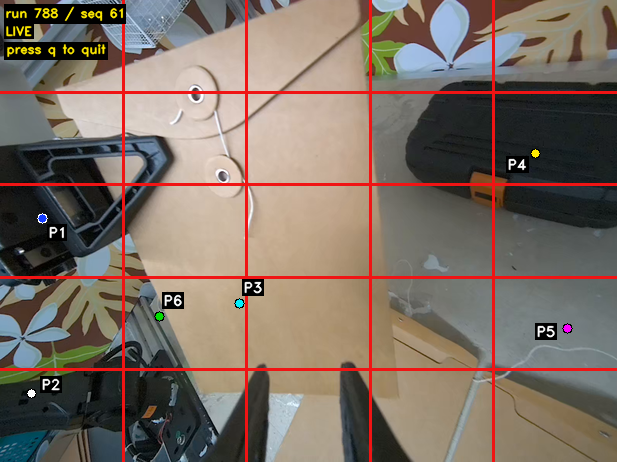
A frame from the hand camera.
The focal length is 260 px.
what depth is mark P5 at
roughly 10.7 inches
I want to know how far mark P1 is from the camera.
roughly 5.7 inches
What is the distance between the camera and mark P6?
roughly 24.9 inches
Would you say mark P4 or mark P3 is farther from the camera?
mark P4
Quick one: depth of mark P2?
roughly 13.3 inches
